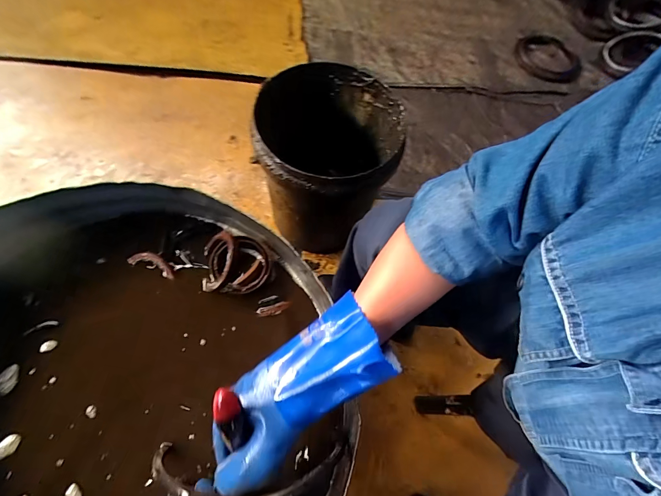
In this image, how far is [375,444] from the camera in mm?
695

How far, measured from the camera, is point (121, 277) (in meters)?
0.491

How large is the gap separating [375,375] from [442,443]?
554 mm

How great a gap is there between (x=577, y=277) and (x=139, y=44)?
4.528 ft

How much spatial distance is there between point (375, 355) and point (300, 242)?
516mm

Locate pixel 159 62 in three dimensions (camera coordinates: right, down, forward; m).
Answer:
(-0.561, -0.608, 1.100)

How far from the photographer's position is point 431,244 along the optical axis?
32.1 cm

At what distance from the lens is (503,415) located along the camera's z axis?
1.527ft

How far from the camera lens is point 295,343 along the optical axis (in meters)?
0.335

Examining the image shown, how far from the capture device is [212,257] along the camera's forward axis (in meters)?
0.487

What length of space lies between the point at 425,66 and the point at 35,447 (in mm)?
1168

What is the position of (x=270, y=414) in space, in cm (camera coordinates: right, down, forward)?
(-5.5, 15.3, 30.7)

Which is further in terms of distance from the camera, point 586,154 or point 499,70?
point 499,70

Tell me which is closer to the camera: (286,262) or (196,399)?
(196,399)

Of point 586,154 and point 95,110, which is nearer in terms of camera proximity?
point 586,154

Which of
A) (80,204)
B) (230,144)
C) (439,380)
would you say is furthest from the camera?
(230,144)

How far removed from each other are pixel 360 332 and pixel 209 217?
33.0 cm

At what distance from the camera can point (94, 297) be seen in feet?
1.565

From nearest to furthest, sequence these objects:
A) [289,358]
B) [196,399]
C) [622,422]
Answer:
[622,422], [289,358], [196,399]

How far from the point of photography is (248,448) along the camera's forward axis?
1.003ft

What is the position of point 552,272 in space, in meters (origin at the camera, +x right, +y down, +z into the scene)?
(0.165, 0.018, 0.250)

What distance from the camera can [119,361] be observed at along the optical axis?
44.5cm

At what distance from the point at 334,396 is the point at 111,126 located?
1001 mm
